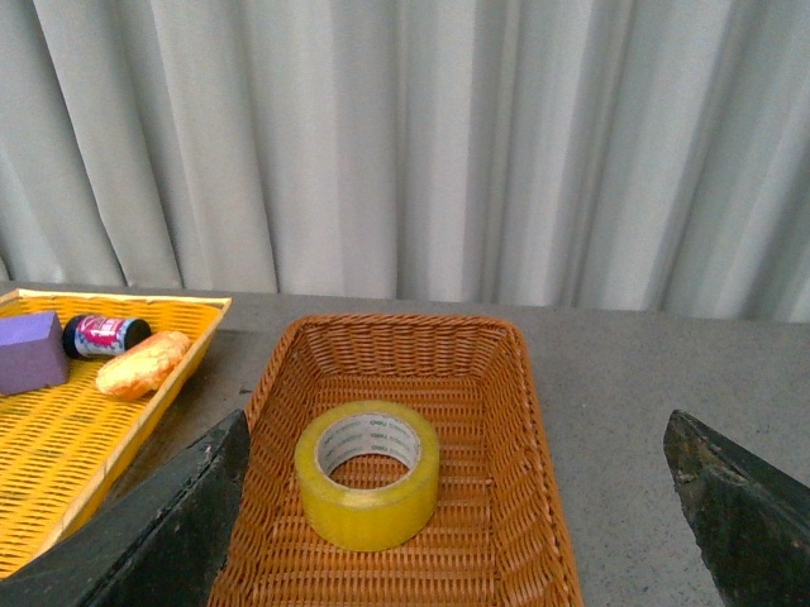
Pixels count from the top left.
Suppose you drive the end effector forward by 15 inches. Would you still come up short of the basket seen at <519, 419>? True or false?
False
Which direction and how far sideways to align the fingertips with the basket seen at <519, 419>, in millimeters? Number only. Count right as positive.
+85
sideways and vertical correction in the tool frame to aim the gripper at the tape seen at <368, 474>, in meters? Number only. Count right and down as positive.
-0.040, +0.265
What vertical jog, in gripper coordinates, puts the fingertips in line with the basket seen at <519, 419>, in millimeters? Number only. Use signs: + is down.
+219
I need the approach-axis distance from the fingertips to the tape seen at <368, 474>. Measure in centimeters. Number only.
22.3
